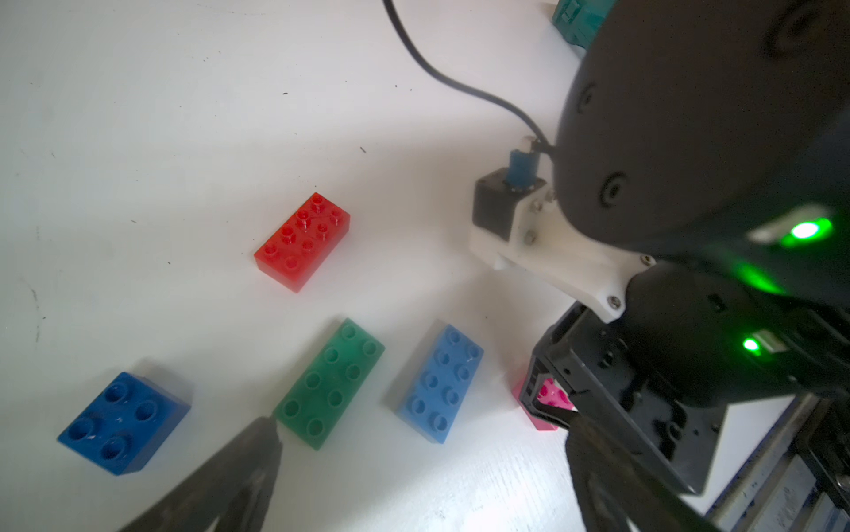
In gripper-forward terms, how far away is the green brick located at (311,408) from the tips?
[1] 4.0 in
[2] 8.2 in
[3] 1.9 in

3

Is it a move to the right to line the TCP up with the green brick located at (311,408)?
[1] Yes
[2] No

2

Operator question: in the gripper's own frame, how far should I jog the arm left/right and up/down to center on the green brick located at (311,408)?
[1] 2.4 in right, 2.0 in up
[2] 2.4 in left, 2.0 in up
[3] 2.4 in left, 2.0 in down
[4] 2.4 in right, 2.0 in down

3

